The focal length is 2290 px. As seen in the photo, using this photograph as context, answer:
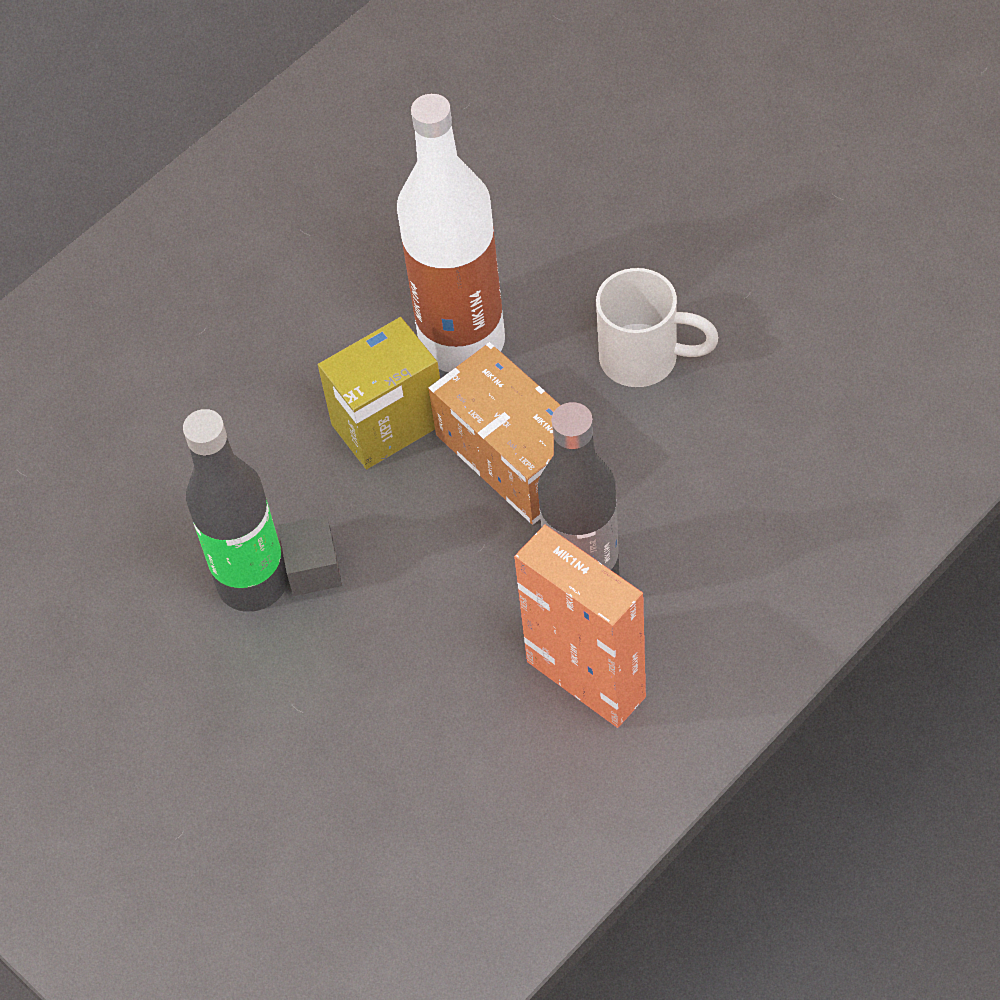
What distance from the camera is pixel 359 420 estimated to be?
6.189ft

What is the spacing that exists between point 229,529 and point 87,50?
4.921 ft

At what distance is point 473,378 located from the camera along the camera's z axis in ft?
6.240

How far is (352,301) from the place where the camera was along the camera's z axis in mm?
2044

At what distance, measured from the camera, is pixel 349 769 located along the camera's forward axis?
1802mm

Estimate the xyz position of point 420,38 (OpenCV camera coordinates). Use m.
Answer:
(-0.077, -0.444, 2.205)

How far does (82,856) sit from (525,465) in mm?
466

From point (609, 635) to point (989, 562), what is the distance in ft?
3.349

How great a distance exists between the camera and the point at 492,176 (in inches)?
83.02

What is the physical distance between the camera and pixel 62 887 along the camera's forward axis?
176.5 centimetres

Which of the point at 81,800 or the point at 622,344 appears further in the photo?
the point at 622,344

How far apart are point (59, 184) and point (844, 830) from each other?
52.01 inches

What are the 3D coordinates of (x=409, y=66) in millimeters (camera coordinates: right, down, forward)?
(-86, -414, 2187)

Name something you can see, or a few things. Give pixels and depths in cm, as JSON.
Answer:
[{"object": "mug", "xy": [643, 328], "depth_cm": 200.2}, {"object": "bottle", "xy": [232, 518], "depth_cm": 176.3}]

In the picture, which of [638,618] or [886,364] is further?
[886,364]

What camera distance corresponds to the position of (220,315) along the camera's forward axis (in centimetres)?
204.5

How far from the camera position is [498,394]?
1.892 meters
